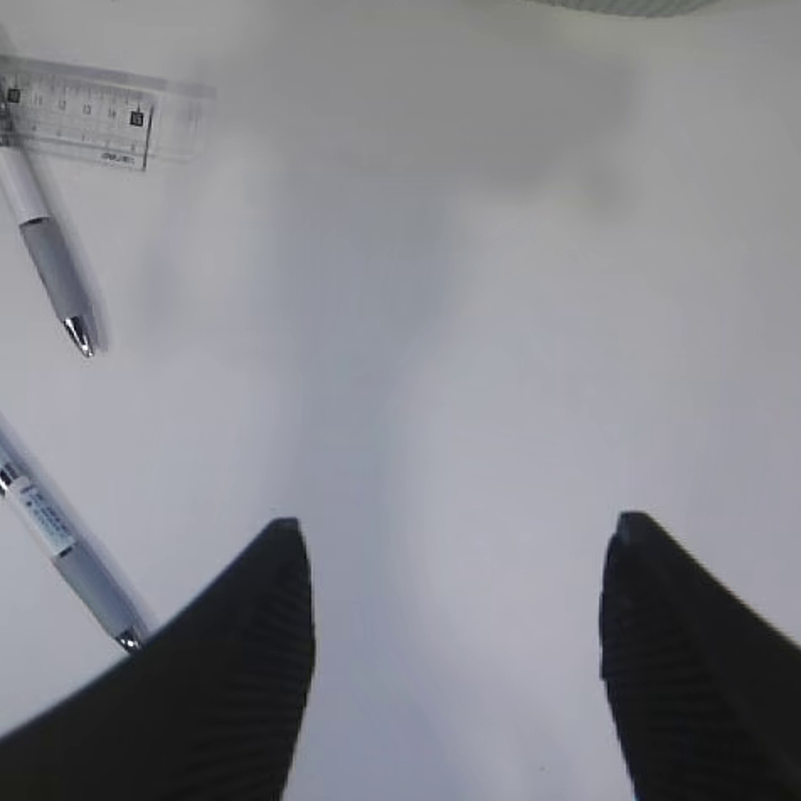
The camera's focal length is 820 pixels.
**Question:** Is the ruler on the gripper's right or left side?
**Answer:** Left

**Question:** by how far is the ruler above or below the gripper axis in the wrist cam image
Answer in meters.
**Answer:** 0.031 metres up

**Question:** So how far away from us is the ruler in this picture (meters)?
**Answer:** 0.311 metres

